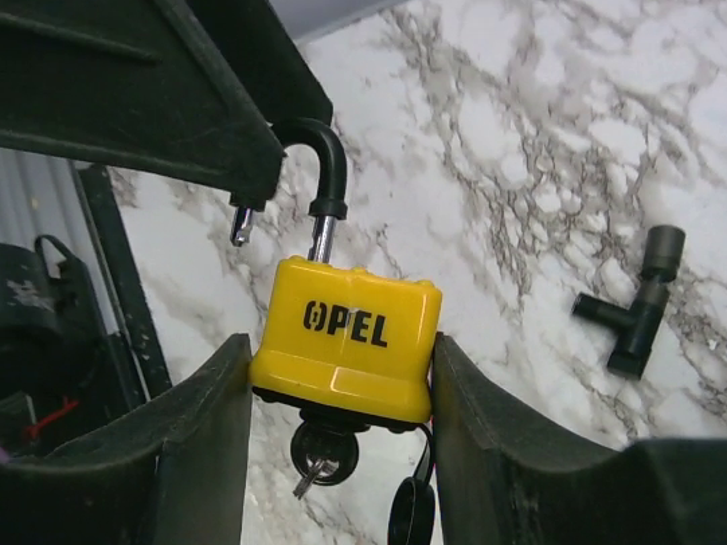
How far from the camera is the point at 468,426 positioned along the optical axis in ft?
0.273

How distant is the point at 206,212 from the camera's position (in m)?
0.499

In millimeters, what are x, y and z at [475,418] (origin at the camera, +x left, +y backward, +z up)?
(-18, -86, -24)

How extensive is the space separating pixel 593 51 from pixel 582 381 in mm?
342

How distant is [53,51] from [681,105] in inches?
21.57

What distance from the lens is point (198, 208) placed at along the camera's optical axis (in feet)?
1.646

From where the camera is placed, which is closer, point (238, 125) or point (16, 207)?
point (238, 125)

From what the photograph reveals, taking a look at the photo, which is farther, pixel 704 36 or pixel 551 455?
pixel 704 36

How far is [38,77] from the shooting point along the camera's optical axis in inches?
4.10

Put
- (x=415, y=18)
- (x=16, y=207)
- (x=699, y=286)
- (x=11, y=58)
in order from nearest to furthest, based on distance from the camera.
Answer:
(x=11, y=58) < (x=699, y=286) < (x=16, y=207) < (x=415, y=18)

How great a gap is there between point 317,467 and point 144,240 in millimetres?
413

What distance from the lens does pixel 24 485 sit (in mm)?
44

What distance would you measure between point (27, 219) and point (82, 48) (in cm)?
49.7

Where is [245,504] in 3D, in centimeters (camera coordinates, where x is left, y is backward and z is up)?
(2.5, -11.3, -5.0)

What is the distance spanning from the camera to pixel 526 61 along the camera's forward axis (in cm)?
53.6

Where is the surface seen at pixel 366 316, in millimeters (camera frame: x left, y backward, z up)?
(-1, -128, -11)

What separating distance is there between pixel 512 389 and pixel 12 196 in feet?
1.682

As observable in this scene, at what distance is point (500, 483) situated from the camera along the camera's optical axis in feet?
0.204

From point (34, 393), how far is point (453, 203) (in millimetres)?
382

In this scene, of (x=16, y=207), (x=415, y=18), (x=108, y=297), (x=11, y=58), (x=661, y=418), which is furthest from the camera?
(x=415, y=18)

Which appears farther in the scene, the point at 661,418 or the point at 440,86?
the point at 440,86

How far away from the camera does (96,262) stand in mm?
491

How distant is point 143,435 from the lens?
0.080 metres
